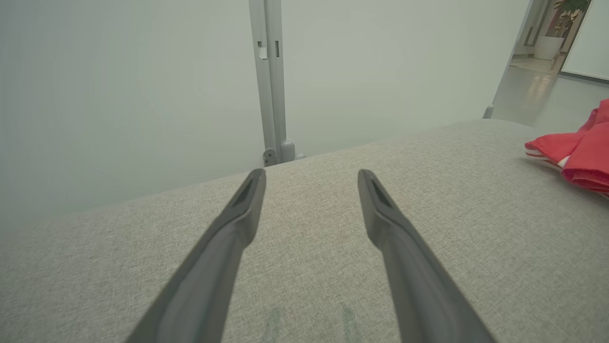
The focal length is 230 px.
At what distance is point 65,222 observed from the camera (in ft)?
0.766

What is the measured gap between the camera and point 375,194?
3.56 inches

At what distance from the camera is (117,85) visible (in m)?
0.433

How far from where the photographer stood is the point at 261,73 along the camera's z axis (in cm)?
54.3

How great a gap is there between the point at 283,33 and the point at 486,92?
2.920ft

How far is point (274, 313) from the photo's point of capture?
0.500ft

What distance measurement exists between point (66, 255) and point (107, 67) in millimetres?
374

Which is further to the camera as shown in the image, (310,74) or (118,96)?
(310,74)

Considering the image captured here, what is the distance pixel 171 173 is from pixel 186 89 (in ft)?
0.671

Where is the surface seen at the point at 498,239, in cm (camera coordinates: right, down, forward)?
(17.6, 6.9, 20.3)

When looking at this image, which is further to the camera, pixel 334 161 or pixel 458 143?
pixel 458 143

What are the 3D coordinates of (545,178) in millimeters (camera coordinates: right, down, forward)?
(317, 20, 290)

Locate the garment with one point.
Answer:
[583, 157]

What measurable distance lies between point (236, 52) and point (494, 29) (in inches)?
34.94

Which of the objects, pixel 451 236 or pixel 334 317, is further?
pixel 451 236

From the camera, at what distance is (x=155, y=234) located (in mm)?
215

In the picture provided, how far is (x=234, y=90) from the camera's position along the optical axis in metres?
0.531

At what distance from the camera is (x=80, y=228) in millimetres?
224
